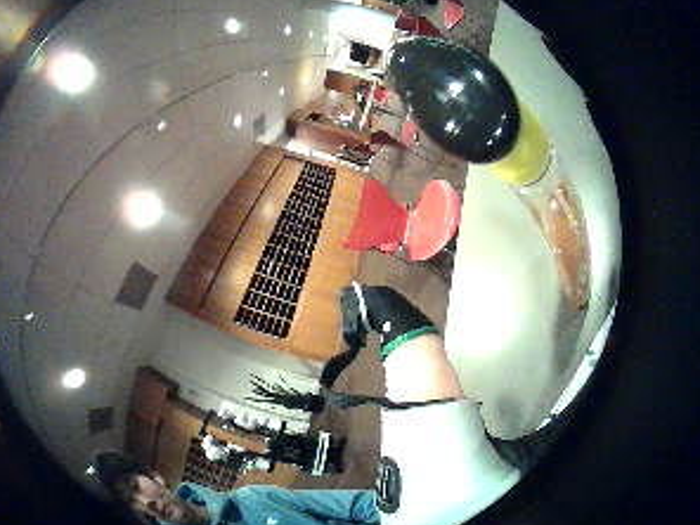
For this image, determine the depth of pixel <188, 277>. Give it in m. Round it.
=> 2.3
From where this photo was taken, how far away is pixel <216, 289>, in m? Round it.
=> 2.4
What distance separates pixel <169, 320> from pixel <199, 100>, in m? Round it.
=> 3.5
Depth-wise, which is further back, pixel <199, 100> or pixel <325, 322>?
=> pixel <325, 322>
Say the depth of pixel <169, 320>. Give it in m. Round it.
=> 2.1
